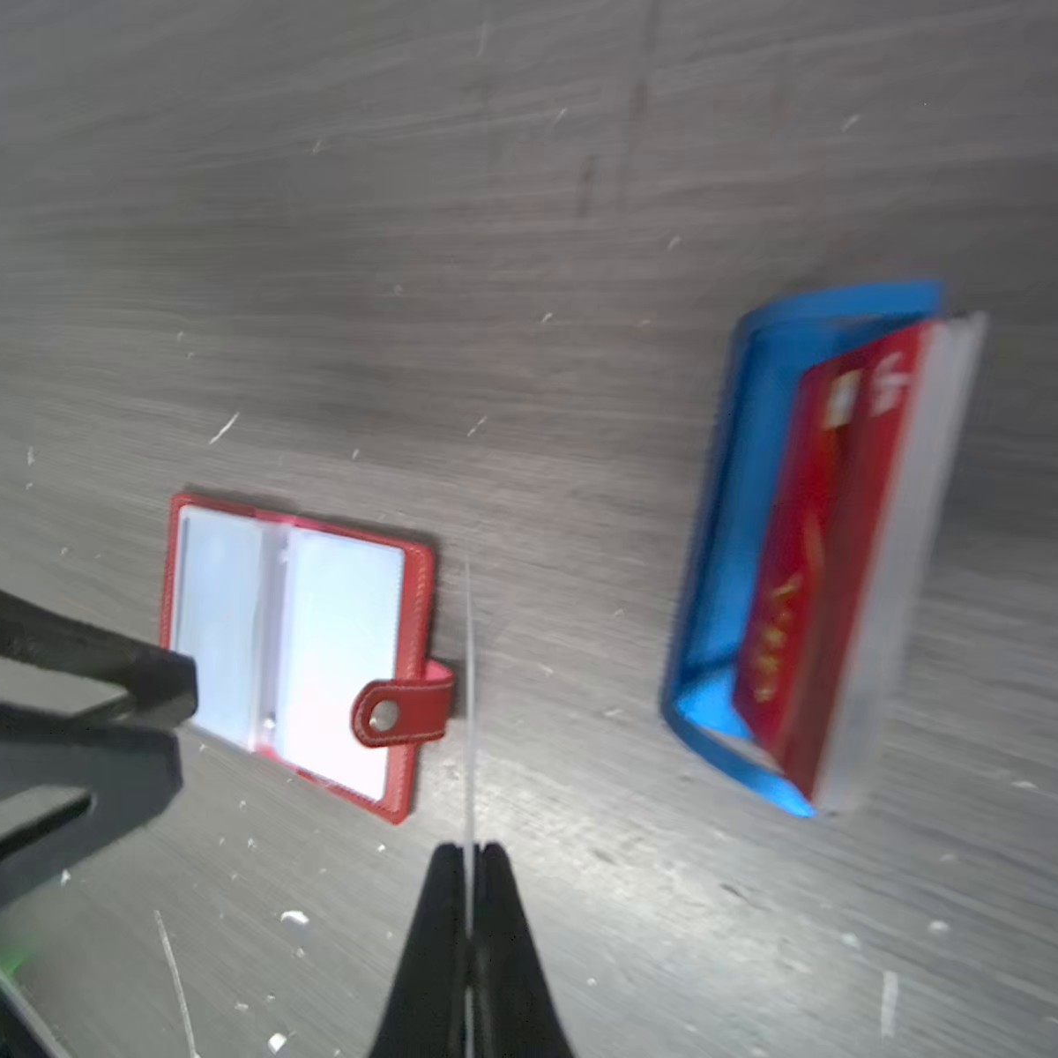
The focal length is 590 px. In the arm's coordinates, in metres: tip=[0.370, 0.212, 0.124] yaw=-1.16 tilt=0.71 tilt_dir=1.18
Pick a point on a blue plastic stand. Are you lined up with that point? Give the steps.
Blue plastic stand: pixel (725, 547)
Going straight down, the gripper lands at: (669, 714)
Offset right in the image ≈ 0.019 m
Offset up in the image ≈ 0.049 m
Image right, in the arm's axes = (cos(yaw), sin(yaw)) = (cos(-1.16), sin(-1.16)) = (0.399, -0.917)
Image up, in the arm's axes = (-sin(yaw), cos(yaw)) = (0.917, 0.399)
Move = offset right · image right + offset up · image up = 0.019 · (0.399, -0.917) + 0.049 · (0.917, 0.399) = (0.053, 0.002) m
Goal = tip + move = (0.370, 0.212) + (0.053, 0.002) = (0.423, 0.214) m
Length of the move = √(0.053² + 0.002²) = 0.053 m
Lined up (within 0.02 m)? 0.053 ≥ 0.02, so no
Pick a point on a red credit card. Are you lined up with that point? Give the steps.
Red credit card: pixel (823, 547)
Going straight down, the gripper lands at: (669, 714)
Offset right in the image ≈ 0.044 m
Offset up in the image ≈ 0.049 m
Image right, in the arm's axes = (cos(yaw), sin(yaw)) = (cos(-1.16), sin(-1.16)) = (0.399, -0.917)
Image up, in the arm's axes = (-sin(yaw), cos(yaw)) = (0.917, 0.399)
Move = offset right · image right + offset up · image up = 0.044 · (0.399, -0.917) + 0.049 · (0.917, 0.399) = (0.062, -0.021) m
Goal = tip + move = (0.370, 0.212) + (0.062, -0.021) = (0.432, 0.191) m
Length of the move = √(0.062² + (-0.021)²) = 0.065 m
Lined up (within 0.02 m)? 0.065 ≥ 0.02, so no
